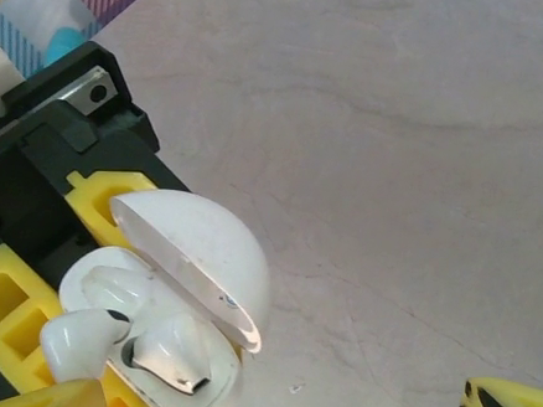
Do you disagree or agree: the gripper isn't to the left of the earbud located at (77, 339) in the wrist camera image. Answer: agree
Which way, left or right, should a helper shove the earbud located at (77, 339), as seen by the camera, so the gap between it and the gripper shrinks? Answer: right
